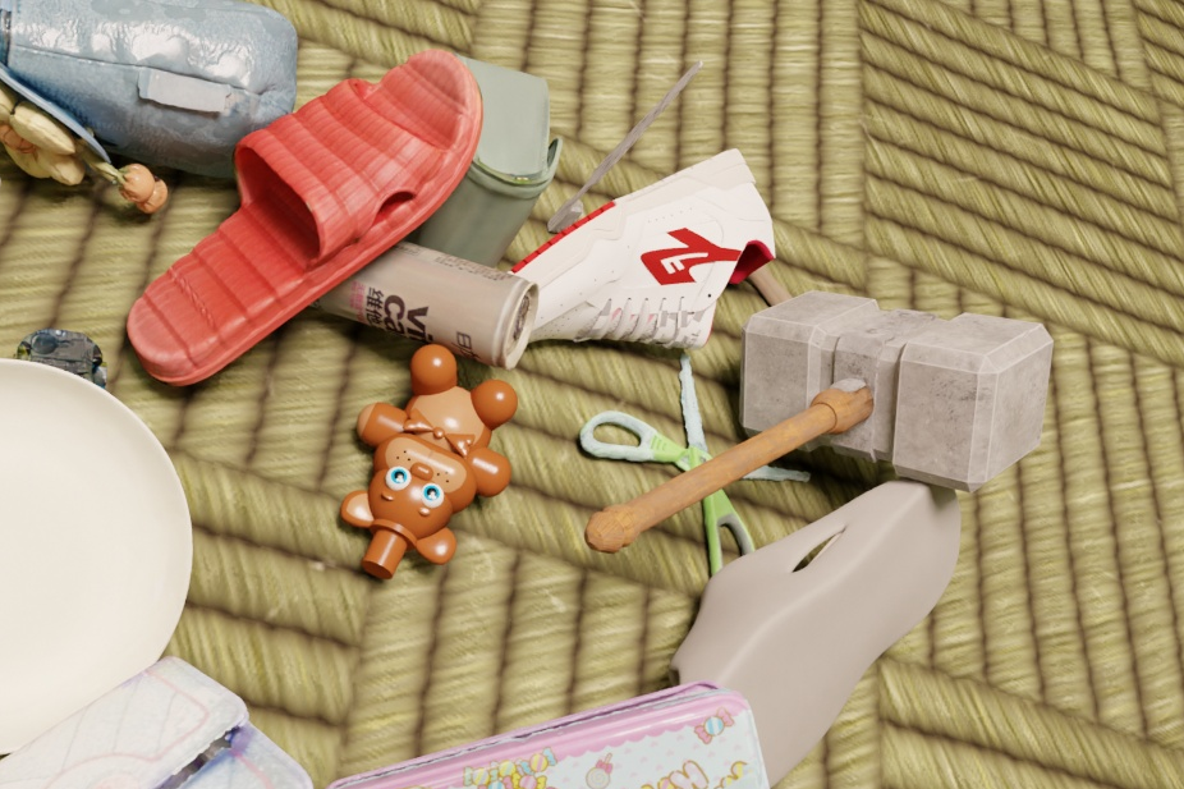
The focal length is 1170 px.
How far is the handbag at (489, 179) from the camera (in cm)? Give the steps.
Edges: (519, 71), (467, 260)
Real size parallel to the image plane ≈ 12.1 cm
Apparent size = √((519 - 467)² + (260 - 71)²) = 196 px
Depth = focal length · real size / apparent size = 1170 · 12.1 / 196 = 72.2 cm
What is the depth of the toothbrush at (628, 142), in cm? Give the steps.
Edges: (702, 66), (551, 233)
Real size parallel to the image plane ≈ 14.0 cm
Apparent size = √((702 - 551)² + (233 - 66)²) = 225 px
Depth = focal length · real size / apparent size = 1170 · 14.0 / 225 = 72.8 cm
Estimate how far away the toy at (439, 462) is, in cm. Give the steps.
Edges: (508, 383), (363, 569)
Real size parallel to the image plane ≈ 13.3 cm
Apparent size = √((508 - 363)² + (569 - 383)²) = 236 px
Depth = focal length · real size / apparent size = 1170 · 13.3 / 236 = 65.9 cm
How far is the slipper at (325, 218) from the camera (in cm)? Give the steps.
Edges: (126, 328), (476, 79)
Real size parallel to the image plane ≈ 23.5 cm
Apparent size = √((476 - 126)² + (328 - 79)²) = 430 px
Depth = focal length · real size / apparent size = 1170 · 23.5 / 430 = 63.9 cm
